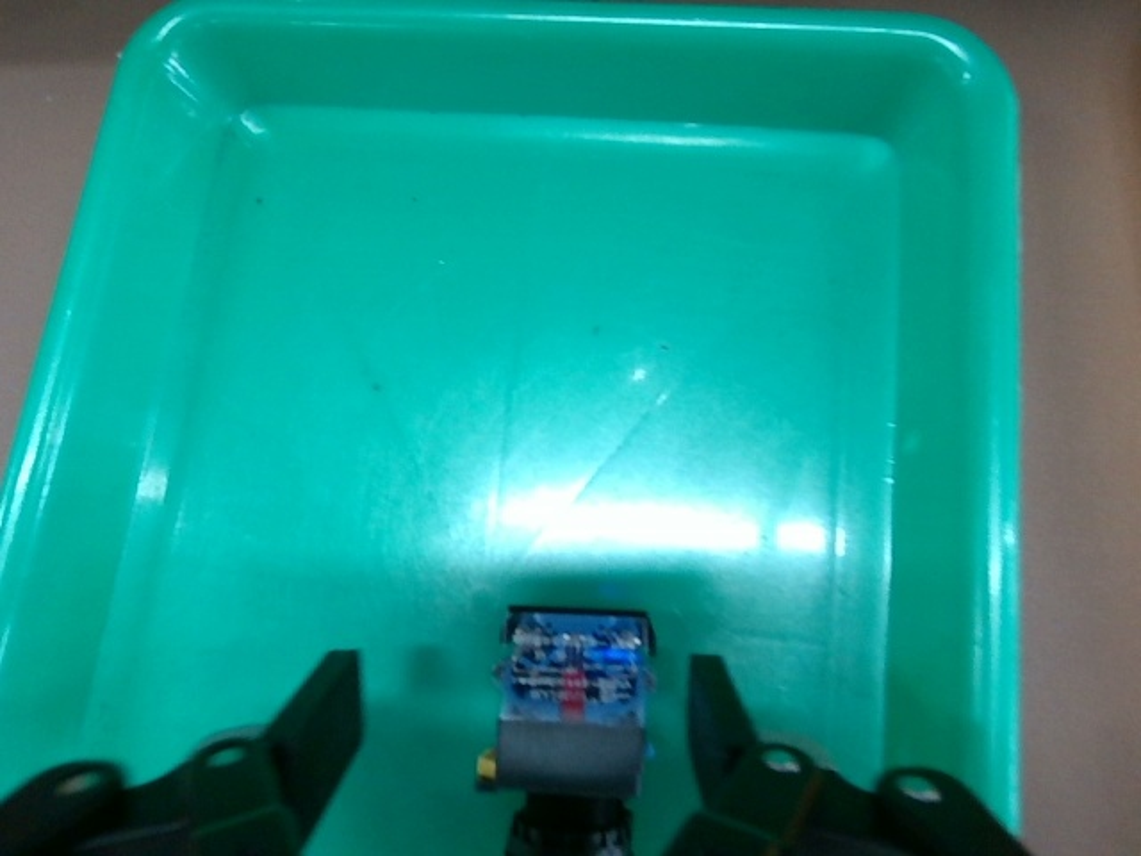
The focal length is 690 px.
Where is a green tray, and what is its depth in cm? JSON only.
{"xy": [460, 312], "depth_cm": 20.5}
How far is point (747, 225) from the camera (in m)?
0.204
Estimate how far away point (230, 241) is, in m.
0.215
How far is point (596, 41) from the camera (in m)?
0.195
